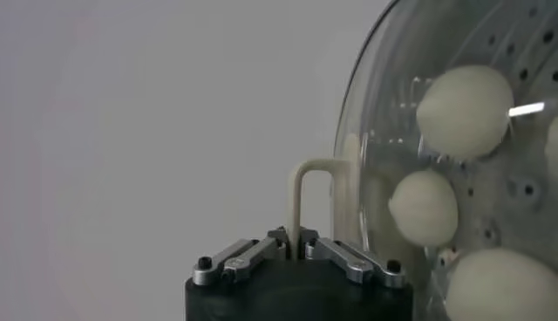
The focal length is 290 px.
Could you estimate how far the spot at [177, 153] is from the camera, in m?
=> 0.480 m from the camera.
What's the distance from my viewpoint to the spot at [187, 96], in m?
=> It's about 0.481 m away.
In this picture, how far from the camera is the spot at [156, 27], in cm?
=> I'd say 47.8 cm.
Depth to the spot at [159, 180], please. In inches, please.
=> Estimated at 18.8 in.
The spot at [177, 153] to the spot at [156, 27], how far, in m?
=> 0.214 m
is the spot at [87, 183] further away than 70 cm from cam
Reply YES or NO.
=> NO.
